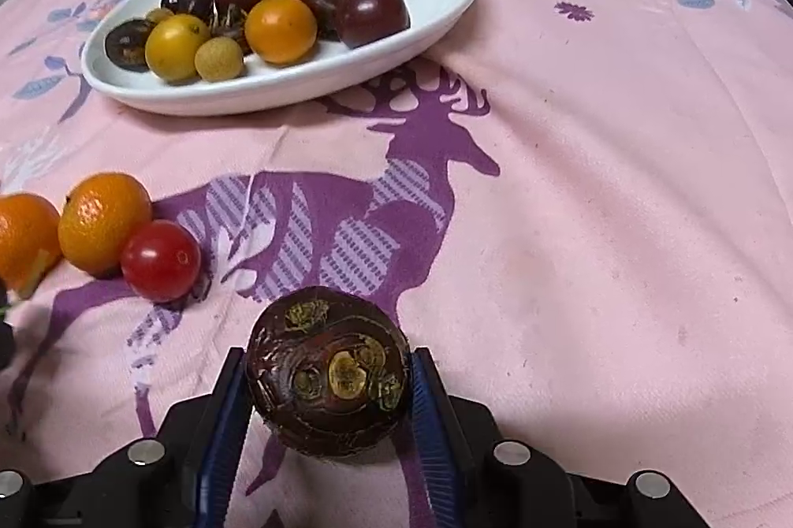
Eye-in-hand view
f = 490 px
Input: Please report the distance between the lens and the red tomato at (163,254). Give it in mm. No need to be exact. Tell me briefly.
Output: It's about 161 millimeters away.
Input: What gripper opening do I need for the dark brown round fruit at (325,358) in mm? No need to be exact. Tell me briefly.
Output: Just about 38 millimeters.
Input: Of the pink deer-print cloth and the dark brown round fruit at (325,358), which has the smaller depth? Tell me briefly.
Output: The dark brown round fruit, I think.
